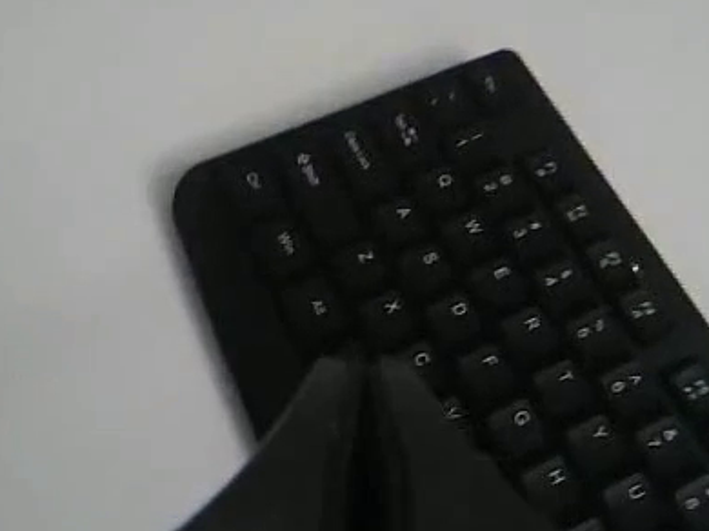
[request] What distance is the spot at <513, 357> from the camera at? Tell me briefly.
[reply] 11.0 inches, roughly.
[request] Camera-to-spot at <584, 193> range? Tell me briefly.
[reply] About 12.1 inches.
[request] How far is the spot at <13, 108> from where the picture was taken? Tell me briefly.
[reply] Approximately 12.3 inches.
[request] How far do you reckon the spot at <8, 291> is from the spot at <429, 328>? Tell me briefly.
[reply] Roughly 5.3 inches in a straight line.
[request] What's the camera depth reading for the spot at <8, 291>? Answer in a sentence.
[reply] That's 11.3 inches.
